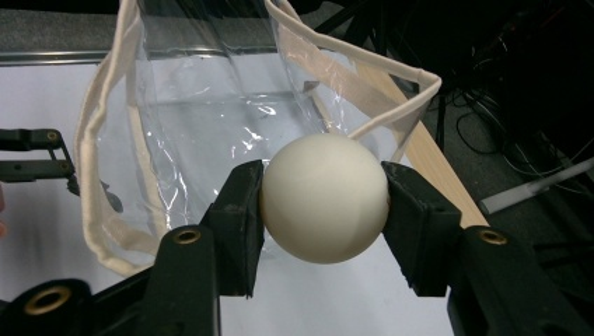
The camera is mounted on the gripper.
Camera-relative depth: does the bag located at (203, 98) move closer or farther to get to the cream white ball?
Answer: Closer
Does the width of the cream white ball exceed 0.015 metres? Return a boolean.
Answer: True
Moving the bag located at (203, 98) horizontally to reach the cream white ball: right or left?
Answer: Right
